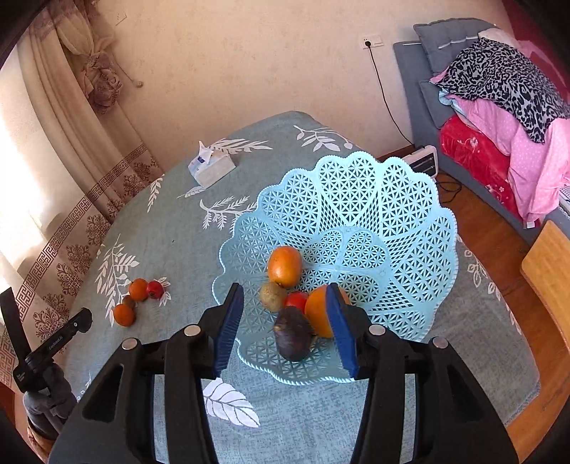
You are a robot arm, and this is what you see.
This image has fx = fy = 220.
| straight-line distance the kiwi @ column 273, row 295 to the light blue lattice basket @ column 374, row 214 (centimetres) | 13.3 |
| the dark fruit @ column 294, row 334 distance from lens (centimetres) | 13.6 |
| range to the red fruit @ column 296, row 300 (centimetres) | 18.3 |
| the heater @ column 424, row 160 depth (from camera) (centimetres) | 108.0 |
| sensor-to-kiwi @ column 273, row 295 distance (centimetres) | 19.1 |
